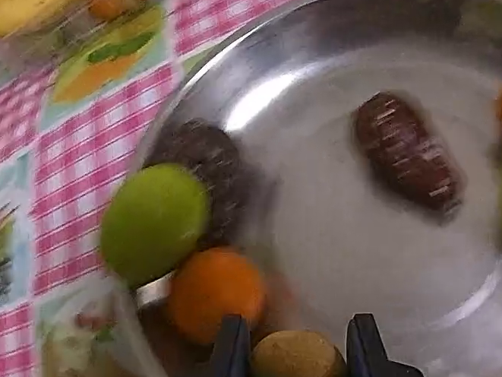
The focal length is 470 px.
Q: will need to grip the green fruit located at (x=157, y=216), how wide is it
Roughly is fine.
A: 5 cm.
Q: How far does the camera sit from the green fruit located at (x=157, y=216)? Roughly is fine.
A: 17 cm.
